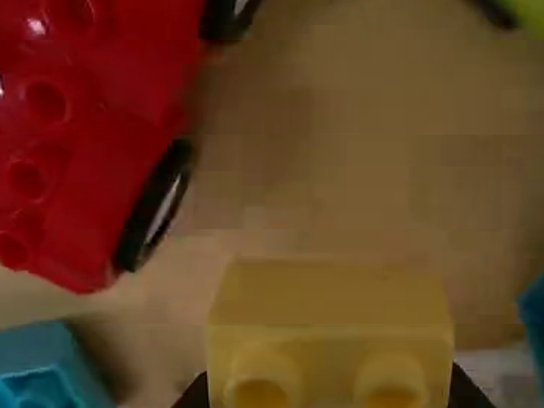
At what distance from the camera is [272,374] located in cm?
7.6

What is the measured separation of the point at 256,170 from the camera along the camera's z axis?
0.12 m

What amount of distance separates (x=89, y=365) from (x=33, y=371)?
0.041 ft

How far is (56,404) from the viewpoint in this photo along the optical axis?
13.3 centimetres

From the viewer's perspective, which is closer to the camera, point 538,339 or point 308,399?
point 308,399

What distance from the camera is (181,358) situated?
0.484 ft

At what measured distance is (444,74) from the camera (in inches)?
4.09

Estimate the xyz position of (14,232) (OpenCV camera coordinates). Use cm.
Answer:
(-4.2, 0.5, 9.9)

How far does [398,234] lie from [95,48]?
69mm

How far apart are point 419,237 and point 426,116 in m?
0.03

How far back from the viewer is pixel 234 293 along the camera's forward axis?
0.287ft

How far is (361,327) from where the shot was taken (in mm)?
77

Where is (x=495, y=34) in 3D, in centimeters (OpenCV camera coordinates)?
(4.0, -3.0, 9.8)

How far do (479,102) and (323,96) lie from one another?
0.03 meters

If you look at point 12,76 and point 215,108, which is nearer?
point 12,76

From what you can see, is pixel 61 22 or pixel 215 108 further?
pixel 215 108

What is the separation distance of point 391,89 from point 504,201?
3.2 cm

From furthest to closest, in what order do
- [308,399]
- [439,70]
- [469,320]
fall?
[469,320], [439,70], [308,399]

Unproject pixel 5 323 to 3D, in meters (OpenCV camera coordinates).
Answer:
(-0.067, 0.030, 0.153)

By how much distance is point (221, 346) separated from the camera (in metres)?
0.08

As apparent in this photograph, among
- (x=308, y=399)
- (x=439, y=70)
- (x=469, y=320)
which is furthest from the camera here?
(x=469, y=320)

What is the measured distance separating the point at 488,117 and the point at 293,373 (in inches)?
2.40

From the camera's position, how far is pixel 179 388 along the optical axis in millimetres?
152
